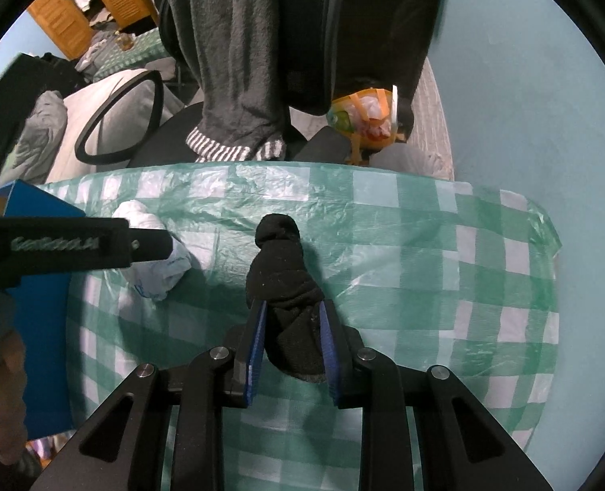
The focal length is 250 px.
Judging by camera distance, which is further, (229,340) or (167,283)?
(167,283)

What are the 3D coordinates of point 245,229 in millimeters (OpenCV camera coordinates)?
(-44, -13, 187)

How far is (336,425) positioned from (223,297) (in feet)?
0.422

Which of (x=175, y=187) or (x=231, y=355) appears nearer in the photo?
(x=231, y=355)

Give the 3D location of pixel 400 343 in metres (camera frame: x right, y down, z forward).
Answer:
(0.069, 0.068, 0.155)

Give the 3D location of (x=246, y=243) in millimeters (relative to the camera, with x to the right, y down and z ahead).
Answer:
(-42, -1, 184)

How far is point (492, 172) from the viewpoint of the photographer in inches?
12.46

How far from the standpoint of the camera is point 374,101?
611 millimetres

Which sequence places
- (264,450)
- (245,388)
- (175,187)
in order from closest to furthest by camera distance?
(245,388) → (264,450) → (175,187)

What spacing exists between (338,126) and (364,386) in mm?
736

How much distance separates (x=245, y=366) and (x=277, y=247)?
0.074 meters

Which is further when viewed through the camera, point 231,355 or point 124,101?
point 124,101

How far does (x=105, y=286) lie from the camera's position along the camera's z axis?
18.9 centimetres

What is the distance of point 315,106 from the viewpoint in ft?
1.130

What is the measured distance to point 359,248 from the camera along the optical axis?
17.4 cm

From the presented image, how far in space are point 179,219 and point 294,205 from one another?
0.332 ft

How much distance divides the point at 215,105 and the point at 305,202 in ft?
1.426

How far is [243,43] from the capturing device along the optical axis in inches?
11.76

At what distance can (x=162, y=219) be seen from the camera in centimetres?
19.8

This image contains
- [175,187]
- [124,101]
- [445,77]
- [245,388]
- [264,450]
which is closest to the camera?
[245,388]

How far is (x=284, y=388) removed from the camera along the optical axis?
6.14 inches

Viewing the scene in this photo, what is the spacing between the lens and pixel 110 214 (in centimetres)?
20.8

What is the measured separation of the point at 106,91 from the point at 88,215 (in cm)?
103.0
